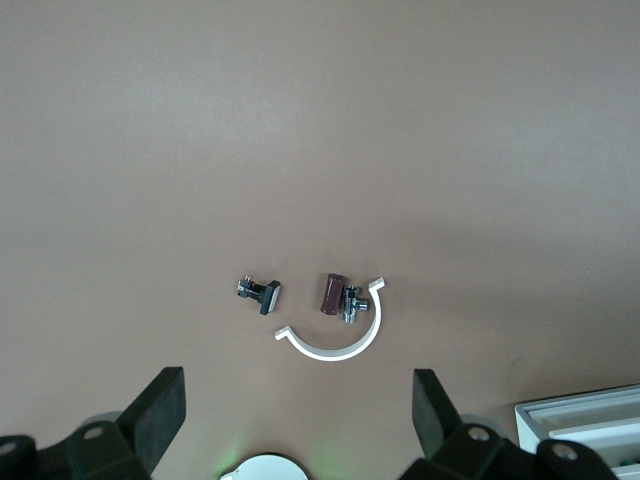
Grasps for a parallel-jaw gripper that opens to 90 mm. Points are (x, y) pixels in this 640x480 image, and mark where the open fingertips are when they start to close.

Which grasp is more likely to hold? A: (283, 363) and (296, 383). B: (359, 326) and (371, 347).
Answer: B

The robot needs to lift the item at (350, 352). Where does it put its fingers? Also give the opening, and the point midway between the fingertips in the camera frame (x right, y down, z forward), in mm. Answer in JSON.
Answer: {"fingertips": [[341, 340], [354, 359]], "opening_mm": 41, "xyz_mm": [41, 177, 648]}

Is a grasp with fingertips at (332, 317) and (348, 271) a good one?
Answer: Yes

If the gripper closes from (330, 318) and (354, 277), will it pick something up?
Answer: Yes

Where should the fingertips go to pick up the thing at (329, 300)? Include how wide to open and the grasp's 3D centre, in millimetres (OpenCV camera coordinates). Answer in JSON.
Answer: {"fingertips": [[328, 317], [353, 278]], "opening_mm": 79, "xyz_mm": [29, 87, 629]}

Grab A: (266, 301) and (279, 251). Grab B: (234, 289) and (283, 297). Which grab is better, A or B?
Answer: B

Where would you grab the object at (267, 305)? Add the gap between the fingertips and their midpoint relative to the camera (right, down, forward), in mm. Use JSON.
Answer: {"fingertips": [[263, 318], [265, 271]], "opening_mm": 80, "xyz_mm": [-96, 84, 631]}

